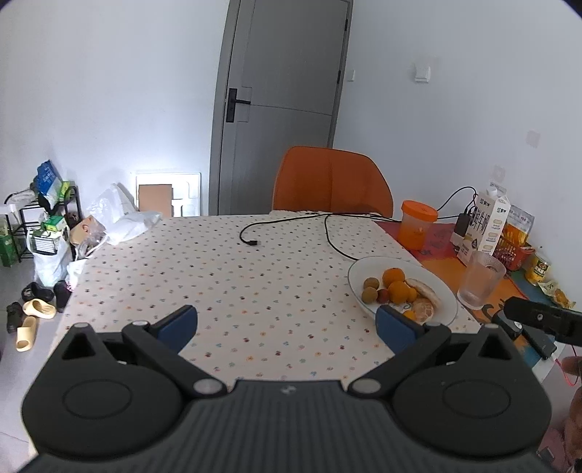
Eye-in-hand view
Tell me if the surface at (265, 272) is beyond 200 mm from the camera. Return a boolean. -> true
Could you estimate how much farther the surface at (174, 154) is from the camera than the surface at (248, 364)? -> 1324 mm
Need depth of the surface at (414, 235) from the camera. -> 639 mm
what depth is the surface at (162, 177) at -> 1645 mm
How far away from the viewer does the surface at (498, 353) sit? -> 67 mm
